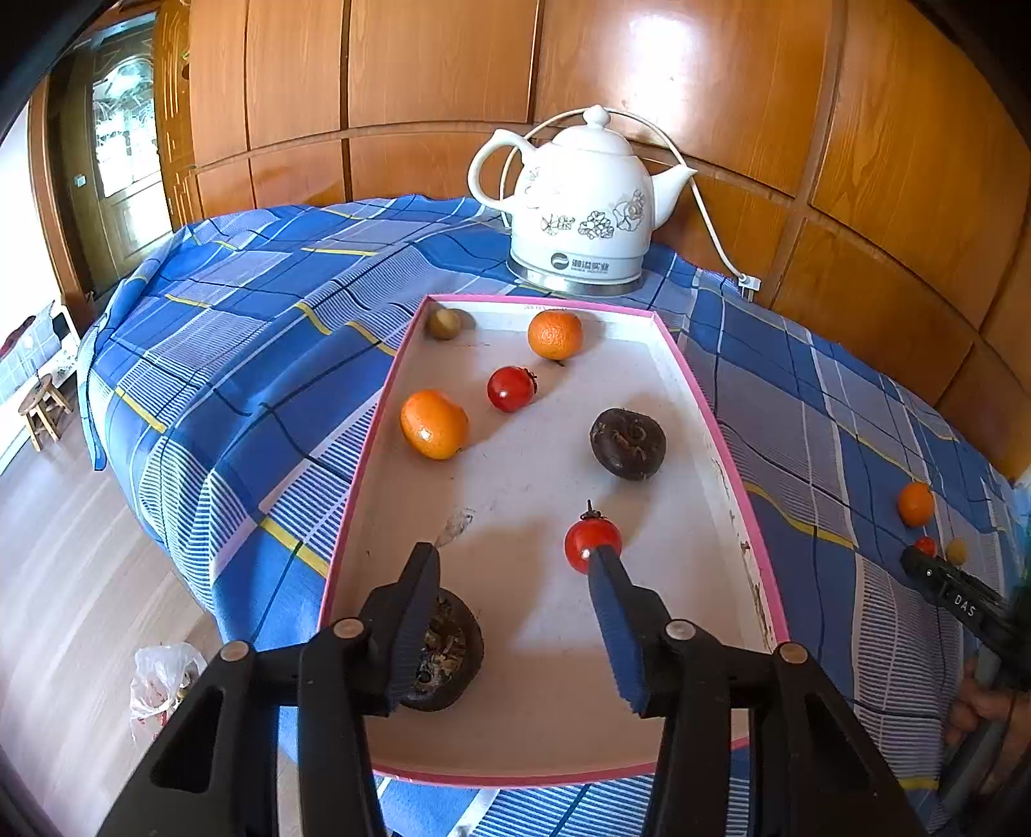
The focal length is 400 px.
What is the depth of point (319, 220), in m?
0.535
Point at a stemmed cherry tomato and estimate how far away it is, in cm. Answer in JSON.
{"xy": [592, 530], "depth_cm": 16.4}
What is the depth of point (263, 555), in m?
0.169
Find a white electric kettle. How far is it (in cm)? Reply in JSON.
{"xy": [585, 207], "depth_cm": 30.9}
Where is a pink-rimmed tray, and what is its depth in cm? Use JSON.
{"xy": [542, 716], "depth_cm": 13.1}
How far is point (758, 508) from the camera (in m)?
0.204
